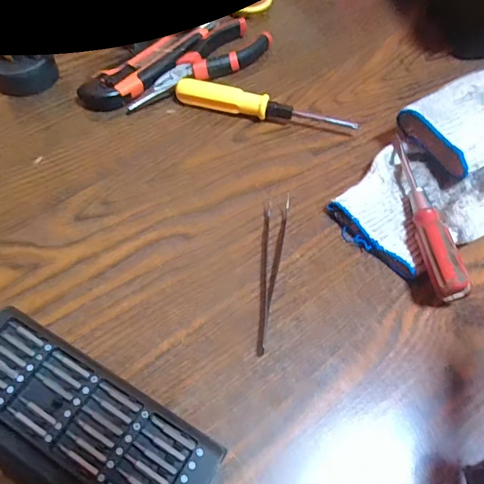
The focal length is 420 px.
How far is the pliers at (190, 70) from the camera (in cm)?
39.3
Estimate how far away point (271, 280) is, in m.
0.284
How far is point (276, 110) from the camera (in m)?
0.352
